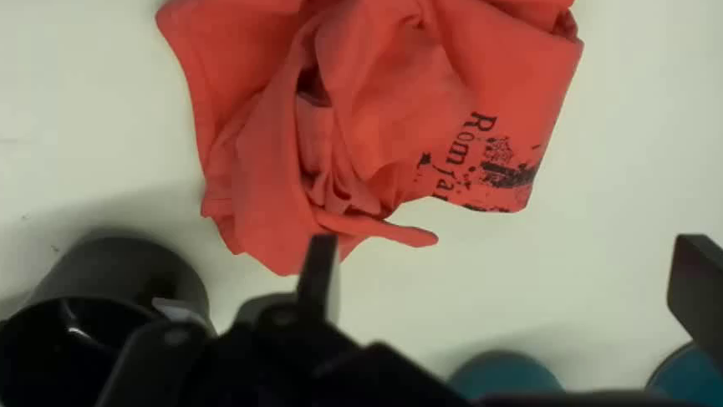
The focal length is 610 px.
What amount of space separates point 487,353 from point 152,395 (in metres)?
0.432

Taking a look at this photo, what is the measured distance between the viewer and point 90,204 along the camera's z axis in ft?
1.329

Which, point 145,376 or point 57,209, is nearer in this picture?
point 145,376

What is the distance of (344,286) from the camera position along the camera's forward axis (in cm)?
45.4

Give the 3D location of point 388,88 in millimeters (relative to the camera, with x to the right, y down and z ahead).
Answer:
(14, -62, 325)

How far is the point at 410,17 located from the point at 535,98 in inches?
3.39

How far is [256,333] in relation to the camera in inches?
4.46

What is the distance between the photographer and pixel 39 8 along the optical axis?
1.151 feet

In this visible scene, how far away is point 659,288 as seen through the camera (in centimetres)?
48.7

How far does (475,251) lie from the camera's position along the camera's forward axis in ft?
1.487

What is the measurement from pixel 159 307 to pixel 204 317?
0.101ft

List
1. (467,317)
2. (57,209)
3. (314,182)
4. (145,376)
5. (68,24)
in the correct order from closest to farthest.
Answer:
(145,376), (314,182), (68,24), (57,209), (467,317)

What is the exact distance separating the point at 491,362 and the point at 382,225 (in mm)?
199

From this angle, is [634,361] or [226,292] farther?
[634,361]

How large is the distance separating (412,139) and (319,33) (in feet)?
0.256

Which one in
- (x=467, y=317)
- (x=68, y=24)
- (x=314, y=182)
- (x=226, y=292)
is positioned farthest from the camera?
(x=467, y=317)

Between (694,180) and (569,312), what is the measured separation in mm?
138

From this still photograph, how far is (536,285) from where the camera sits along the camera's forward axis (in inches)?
18.60

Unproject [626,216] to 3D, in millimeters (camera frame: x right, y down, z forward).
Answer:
(199, 10, 455)

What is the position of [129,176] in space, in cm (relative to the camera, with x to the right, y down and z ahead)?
(-14.9, -1.8, 40.0)

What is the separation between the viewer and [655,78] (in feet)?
1.348

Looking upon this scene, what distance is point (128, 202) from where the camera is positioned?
0.407m
